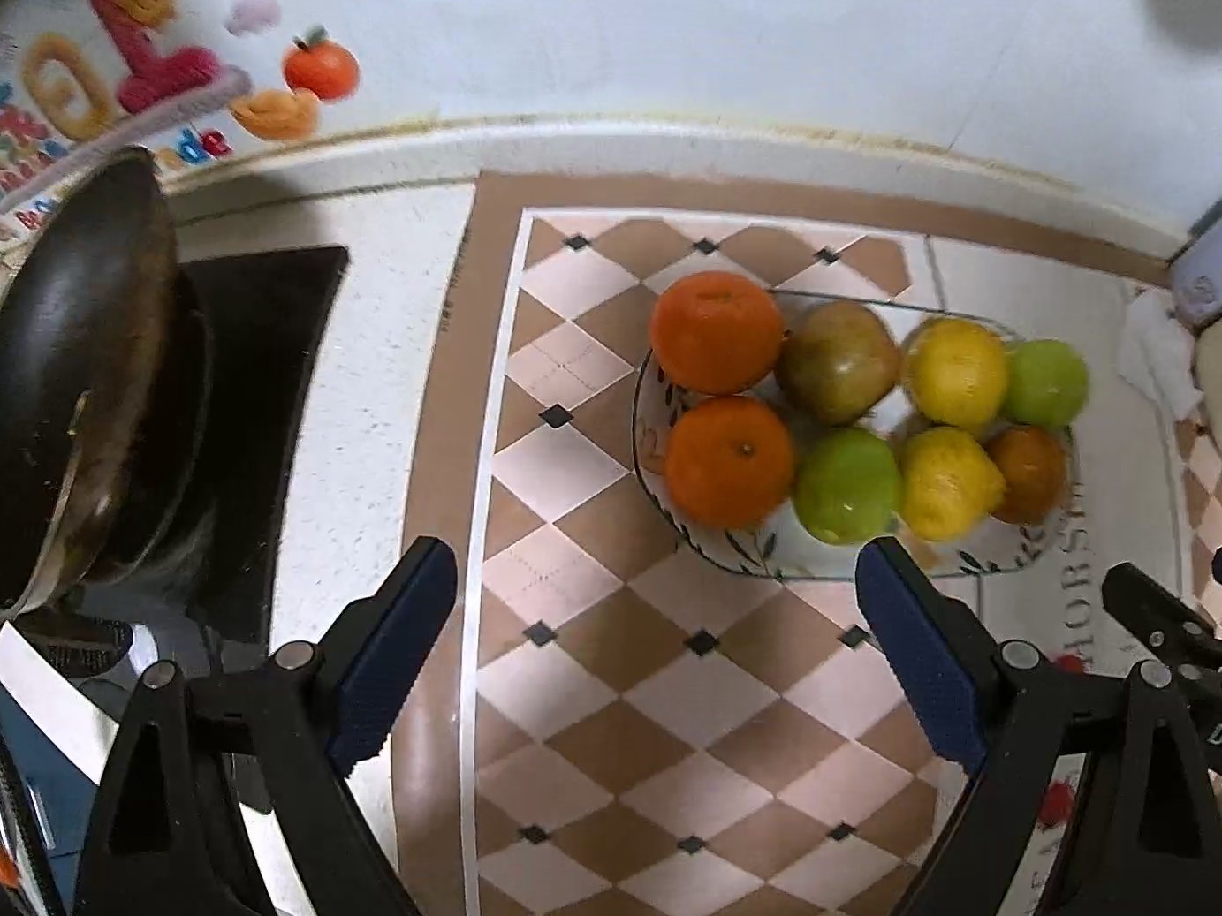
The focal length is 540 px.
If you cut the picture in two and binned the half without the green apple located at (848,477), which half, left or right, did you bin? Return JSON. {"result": "left"}
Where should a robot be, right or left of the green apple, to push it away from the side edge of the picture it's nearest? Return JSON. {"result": "right"}
